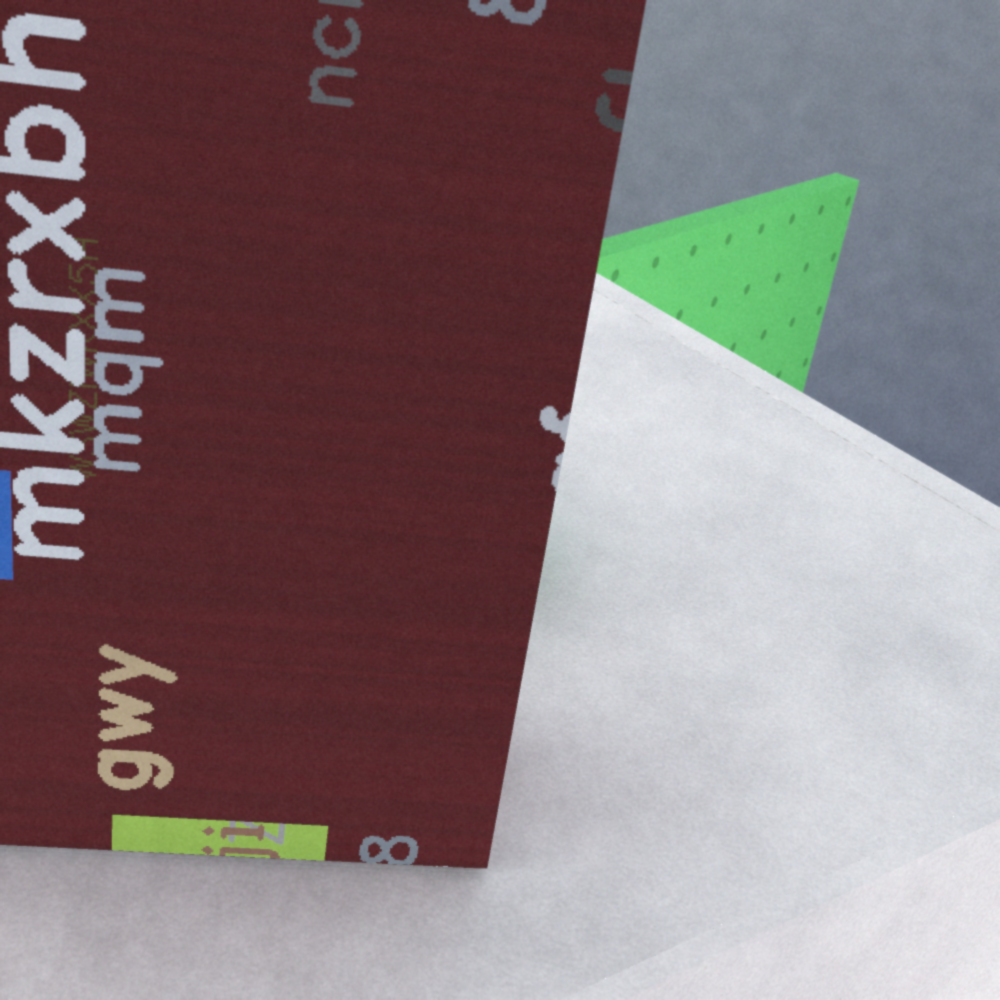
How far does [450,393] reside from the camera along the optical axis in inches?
6.59

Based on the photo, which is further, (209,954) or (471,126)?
(209,954)

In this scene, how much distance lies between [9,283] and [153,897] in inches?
3.34

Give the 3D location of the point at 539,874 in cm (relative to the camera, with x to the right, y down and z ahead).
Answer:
(0.6, 5.4, 20.6)

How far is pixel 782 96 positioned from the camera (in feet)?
8.650

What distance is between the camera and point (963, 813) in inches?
9.13

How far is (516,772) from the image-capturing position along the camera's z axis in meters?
0.225

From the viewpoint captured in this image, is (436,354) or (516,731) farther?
(516,731)

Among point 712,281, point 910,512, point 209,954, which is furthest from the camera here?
point 712,281

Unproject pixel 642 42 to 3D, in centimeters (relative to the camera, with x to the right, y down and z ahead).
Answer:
(25.2, -80.8, 253.0)

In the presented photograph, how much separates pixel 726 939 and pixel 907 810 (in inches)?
1.86

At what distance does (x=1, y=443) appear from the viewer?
16.6cm

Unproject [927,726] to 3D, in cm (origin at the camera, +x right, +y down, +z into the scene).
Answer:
(7.5, 4.0, 25.2)

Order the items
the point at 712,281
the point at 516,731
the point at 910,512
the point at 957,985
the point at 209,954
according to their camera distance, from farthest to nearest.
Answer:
the point at 712,281
the point at 910,512
the point at 957,985
the point at 516,731
the point at 209,954

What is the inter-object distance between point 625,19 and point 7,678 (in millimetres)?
110

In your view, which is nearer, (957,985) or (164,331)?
(164,331)

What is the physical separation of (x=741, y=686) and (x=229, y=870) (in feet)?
0.328

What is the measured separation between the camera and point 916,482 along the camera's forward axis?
0.339 meters

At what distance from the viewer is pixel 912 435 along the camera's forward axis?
308.5 centimetres

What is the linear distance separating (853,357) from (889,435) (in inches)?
8.76

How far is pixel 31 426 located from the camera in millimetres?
165

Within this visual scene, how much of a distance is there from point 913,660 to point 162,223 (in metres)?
0.174

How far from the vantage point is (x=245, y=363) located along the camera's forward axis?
163 millimetres
